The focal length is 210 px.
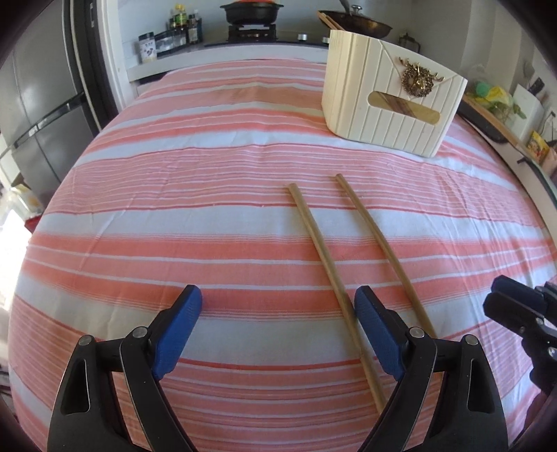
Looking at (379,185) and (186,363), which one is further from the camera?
(379,185)

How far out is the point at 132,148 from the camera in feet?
0.670

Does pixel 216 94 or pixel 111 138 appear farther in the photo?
pixel 216 94

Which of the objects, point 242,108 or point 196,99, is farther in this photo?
point 196,99

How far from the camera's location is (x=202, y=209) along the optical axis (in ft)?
0.503

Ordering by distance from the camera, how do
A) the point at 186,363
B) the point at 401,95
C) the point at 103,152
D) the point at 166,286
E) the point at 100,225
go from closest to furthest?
the point at 186,363 < the point at 166,286 < the point at 100,225 < the point at 401,95 < the point at 103,152

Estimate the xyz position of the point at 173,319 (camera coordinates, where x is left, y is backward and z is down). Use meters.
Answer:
(0.044, -0.079, 0.038)

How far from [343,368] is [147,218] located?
16.9 centimetres

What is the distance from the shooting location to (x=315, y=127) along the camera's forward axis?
0.755ft

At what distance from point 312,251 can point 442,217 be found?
139 millimetres

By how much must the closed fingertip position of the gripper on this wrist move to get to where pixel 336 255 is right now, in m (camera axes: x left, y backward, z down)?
(-0.039, -0.005, -0.019)

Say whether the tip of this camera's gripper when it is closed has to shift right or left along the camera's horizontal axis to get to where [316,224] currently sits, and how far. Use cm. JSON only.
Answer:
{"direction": "right", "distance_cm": 2.8}

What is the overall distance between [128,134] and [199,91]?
15.8 centimetres

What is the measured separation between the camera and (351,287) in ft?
0.403

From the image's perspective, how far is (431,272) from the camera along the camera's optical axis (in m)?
0.127

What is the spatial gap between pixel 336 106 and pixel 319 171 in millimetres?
91

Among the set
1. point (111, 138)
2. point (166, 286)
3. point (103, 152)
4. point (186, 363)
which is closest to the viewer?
point (186, 363)

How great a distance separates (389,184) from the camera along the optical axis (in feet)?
0.586

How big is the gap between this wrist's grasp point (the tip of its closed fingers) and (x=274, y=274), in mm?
9

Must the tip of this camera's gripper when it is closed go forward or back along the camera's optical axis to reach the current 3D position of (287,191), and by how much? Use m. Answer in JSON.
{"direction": "forward", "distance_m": 0.036}

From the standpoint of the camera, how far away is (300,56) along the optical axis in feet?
1.541

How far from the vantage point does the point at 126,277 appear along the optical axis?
0.387ft

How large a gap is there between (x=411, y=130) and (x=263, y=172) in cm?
18.0

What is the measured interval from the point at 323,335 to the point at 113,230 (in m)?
0.172

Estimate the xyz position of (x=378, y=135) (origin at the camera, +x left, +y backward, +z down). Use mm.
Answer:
(-115, -208, -108)

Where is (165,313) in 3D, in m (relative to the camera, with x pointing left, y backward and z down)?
(0.050, -0.083, 0.037)

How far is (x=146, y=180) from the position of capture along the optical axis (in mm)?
171
